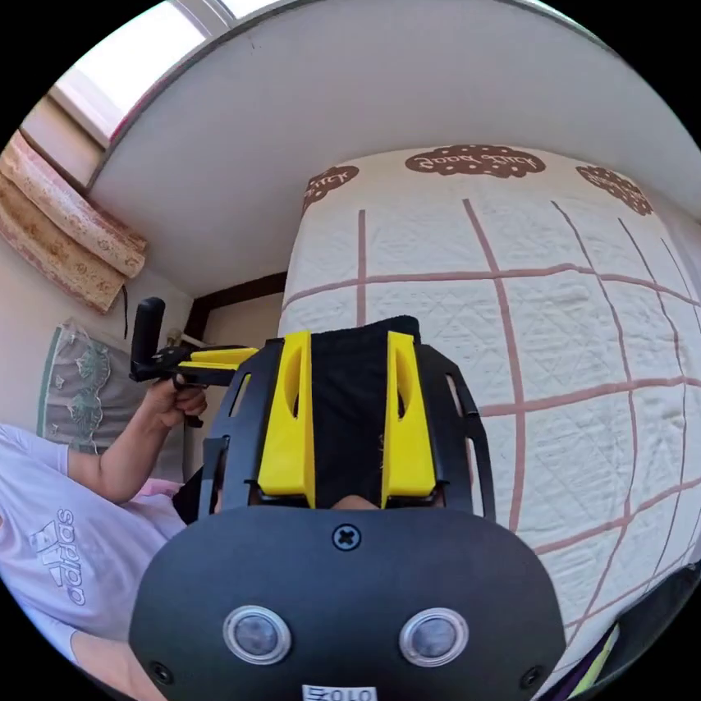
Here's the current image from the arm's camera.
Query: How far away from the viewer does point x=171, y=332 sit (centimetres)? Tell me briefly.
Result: Point x=171, y=332 lies at roughly 121.2 centimetres from the camera.
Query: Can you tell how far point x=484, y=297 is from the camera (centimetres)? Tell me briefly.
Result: Looking through the camera, point x=484, y=297 is about 29.0 centimetres away.
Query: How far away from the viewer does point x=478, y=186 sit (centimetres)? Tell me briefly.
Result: Point x=478, y=186 is at a depth of 36.6 centimetres.
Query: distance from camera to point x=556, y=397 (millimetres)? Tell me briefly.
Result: Point x=556, y=397 is at a depth of 215 millimetres.
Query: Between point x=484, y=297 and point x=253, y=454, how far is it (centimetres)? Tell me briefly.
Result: Between point x=253, y=454 and point x=484, y=297, the distance is 33.4 centimetres.
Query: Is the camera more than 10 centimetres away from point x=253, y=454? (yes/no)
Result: No.
